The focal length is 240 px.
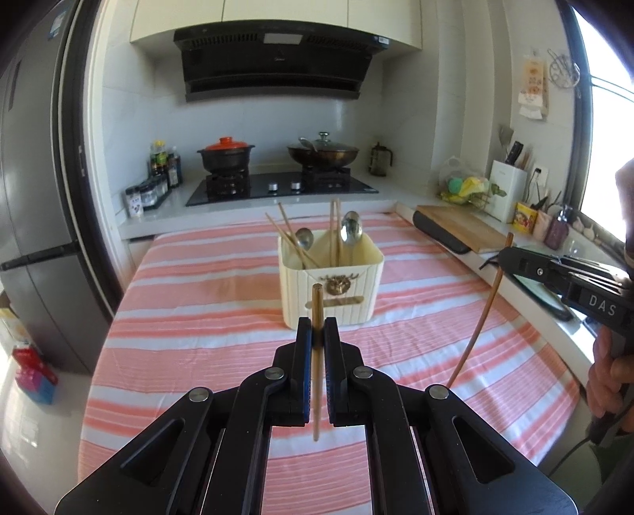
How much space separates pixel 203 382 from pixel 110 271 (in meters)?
0.650

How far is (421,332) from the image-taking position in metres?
0.401

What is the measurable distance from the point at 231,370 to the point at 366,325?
24.1 centimetres

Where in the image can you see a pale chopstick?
(316, 357)

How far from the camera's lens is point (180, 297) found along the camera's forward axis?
44.8 centimetres

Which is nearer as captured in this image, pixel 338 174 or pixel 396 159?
pixel 338 174

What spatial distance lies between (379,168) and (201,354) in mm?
1276

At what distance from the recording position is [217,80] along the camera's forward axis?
0.828 m

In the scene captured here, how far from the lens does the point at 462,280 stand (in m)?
0.537

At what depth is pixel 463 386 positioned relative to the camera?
0.296 meters

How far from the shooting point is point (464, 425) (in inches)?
1.86

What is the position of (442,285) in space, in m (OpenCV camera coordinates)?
(0.301, 0.054, 0.519)

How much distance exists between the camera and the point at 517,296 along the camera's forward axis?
16.43 inches

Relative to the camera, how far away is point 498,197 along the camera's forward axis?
2.608 feet

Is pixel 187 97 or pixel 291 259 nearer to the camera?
pixel 291 259

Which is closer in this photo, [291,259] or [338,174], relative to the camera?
[291,259]

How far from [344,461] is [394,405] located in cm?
25.0

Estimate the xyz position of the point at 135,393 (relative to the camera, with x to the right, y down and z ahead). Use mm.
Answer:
(-271, 198, 254)
